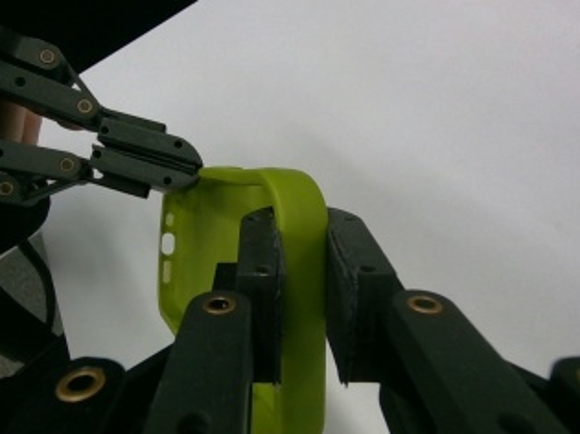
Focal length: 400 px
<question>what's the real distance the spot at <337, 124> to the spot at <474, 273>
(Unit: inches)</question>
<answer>5.7</answer>
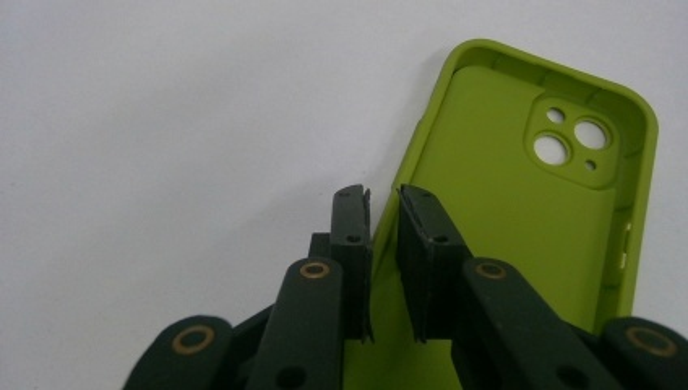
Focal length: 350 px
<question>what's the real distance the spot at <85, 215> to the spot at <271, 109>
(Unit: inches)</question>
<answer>2.9</answer>
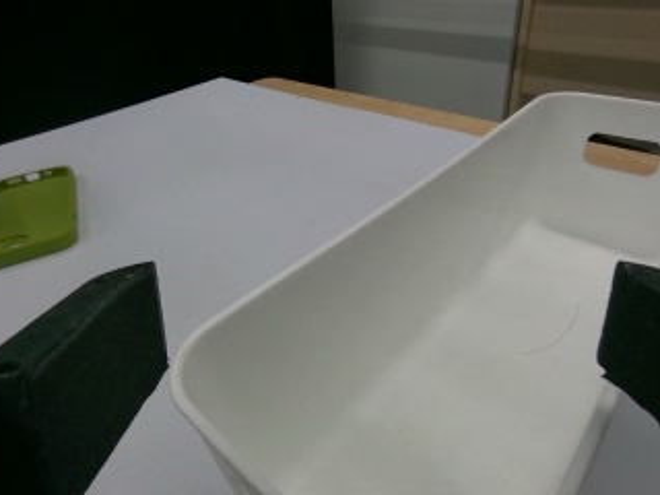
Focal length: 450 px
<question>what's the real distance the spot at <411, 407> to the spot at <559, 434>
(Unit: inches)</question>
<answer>2.5</answer>
